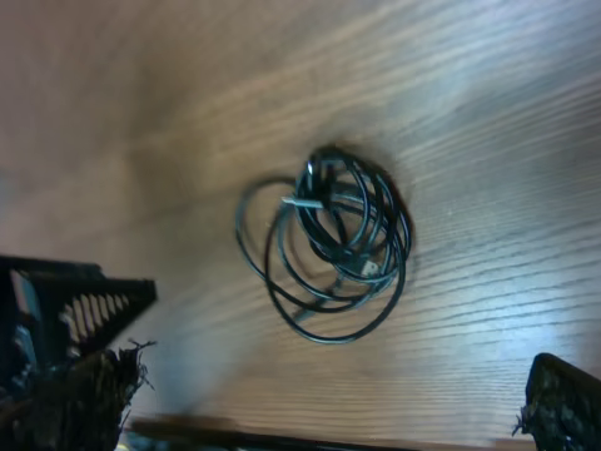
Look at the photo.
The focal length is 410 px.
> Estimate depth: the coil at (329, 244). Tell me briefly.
Somewhere near 303 millimeters.
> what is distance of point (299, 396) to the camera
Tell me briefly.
436 millimeters or so.
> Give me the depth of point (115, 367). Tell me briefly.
93 millimeters.
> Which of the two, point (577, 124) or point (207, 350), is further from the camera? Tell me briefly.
Point (207, 350) is more distant.
